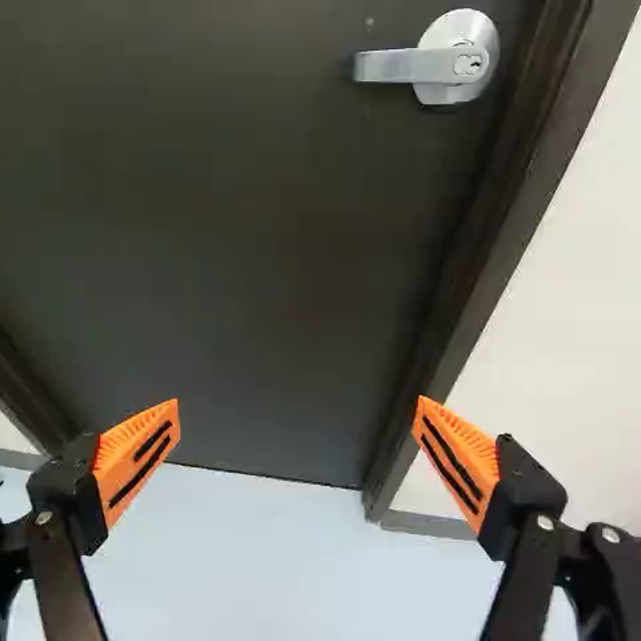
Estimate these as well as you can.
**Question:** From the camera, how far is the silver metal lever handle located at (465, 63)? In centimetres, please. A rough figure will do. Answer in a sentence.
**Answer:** Measured from the camera, the silver metal lever handle located at (465, 63) is 28 centimetres away.

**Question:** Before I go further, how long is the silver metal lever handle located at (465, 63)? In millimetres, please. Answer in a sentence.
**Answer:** The estimated length of the silver metal lever handle located at (465, 63) is 123 millimetres.

